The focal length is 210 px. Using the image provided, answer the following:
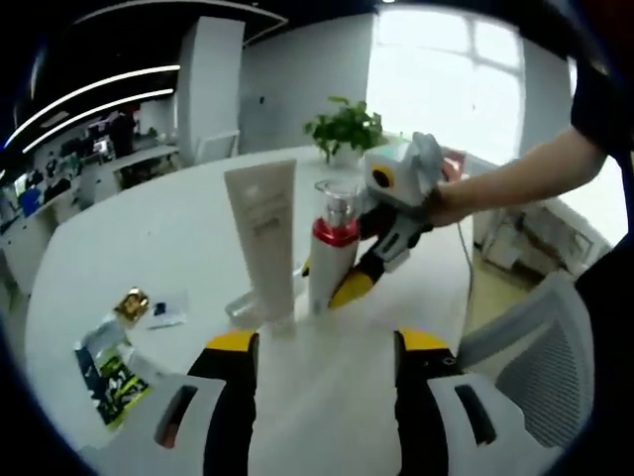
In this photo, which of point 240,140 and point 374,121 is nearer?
point 374,121

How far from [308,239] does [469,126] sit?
7.220ft

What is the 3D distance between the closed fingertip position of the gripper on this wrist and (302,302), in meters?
0.16

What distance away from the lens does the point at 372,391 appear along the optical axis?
17.1 centimetres

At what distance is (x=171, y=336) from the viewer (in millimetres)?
194

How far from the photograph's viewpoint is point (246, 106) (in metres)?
2.97

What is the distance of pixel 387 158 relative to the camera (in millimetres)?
186

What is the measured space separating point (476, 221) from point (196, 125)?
3.50 meters

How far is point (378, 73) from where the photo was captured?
1.81 metres

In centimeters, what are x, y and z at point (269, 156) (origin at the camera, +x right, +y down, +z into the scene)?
(-29.2, -45.3, 109.6)

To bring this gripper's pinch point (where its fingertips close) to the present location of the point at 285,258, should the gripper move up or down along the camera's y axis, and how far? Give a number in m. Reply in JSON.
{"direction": "up", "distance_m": 0.032}

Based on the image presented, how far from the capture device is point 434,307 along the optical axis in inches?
10.68

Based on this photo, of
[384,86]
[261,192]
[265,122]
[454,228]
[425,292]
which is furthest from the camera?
[265,122]

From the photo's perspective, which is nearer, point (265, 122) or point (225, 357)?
point (225, 357)

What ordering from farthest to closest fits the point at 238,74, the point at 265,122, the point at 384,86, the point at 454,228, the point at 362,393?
the point at 265,122 > the point at 238,74 > the point at 384,86 > the point at 454,228 > the point at 362,393

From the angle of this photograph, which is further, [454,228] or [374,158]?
[454,228]

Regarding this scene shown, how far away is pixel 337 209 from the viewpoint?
0.17m

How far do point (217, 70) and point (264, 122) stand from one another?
4.005 ft

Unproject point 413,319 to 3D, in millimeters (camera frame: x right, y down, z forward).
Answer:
(125, 113, 254)

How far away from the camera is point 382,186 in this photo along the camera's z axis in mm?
210

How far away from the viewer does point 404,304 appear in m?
0.28

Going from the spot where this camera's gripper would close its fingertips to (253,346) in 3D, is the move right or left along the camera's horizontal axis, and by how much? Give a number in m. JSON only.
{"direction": "left", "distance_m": 0.032}

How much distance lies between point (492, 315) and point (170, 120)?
5951 millimetres

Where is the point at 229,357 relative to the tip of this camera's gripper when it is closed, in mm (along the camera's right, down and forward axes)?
(-40, 4, -47)

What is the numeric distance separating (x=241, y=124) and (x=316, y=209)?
11.775ft

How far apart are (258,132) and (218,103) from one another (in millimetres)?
996

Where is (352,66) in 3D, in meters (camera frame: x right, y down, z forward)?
(0.363, -2.050, 1.914)
